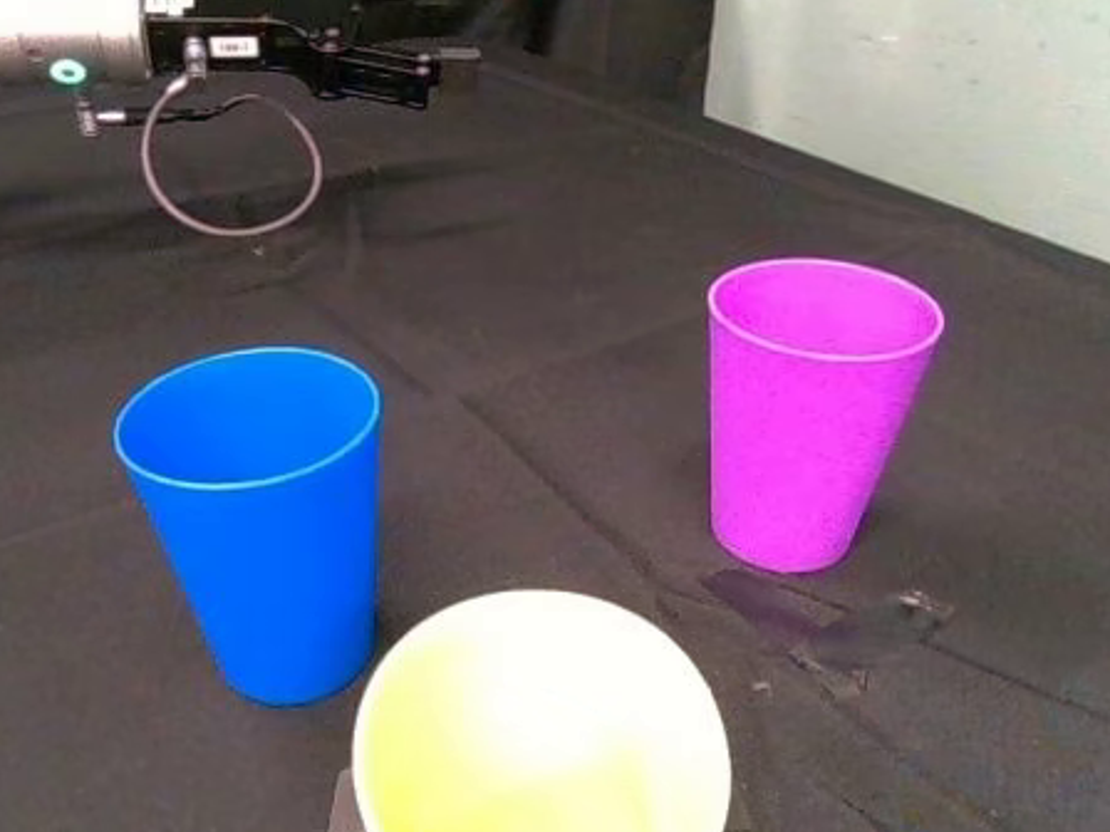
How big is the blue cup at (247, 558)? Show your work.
Physical size ≈ 9.3 cm
Endpoints: (247, 350), (247, 694)
Size in the image = 694 - 350 = 344 px
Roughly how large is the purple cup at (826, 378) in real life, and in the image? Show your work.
Physical size ≈ 9.4 cm
Endpoints: (826, 261), (826, 565)
Size in the image = 565 - 261 = 304 px
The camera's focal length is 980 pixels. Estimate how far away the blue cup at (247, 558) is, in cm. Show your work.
Depth = focal length * physical size / size in the image = 980 * 9.3 / 344 = 26.5 cm
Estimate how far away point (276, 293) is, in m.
0.482
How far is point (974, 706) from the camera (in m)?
0.260
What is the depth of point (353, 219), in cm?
55.9
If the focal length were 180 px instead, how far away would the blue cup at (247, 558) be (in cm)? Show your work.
Depth = focal length * physical size / size in the image = 180 * 9.3 / 344 = 4.9 cm
